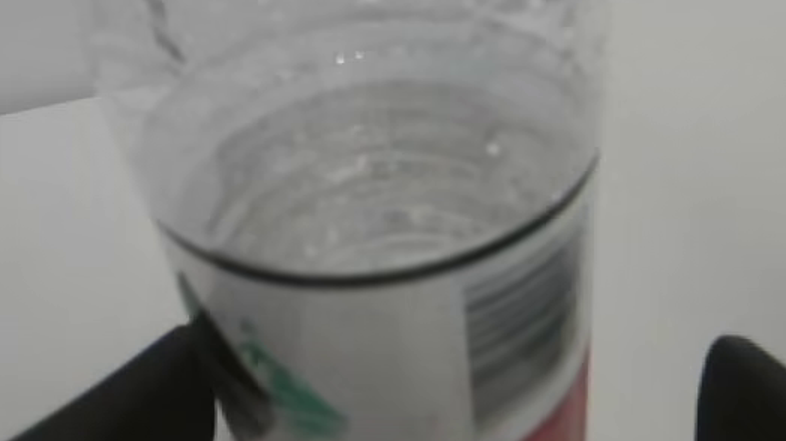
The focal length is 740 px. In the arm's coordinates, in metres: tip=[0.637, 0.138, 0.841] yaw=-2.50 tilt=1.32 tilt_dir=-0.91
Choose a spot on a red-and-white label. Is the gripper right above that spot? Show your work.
Red-and-white label: pixel (419, 407)
Spot straight below the gripper: below the picture
Gap right in the picture ≈ -0.005 m
Gap up in the picture ≈ -0.024 m (measured parallel to the ground, though from here the point appears above the landing spot)
Picture right, in the arm's axes = (cos(yaw), sin(yaw)) = (cos(-2.50), sin(-2.50)) = (-0.801, -0.598)
Picture up, in the arm's axes = (-sin(yaw), cos(yaw)) = (0.598, -0.801)
Move = gap right × picture right + gap up × picture up = -0.005 × (-0.801, -0.598) + (-0.024) × (0.598, -0.801) = (-0.010, 0.022) m
New position = tip + move = (0.637, 0.138) + (-0.010, 0.022) = (0.627, 0.160) m
Length of the move = √((-0.010)² + 0.022²) = 0.024 m
Lined up (within 0.02 m)? 0.024 ≥ 0.02, so no
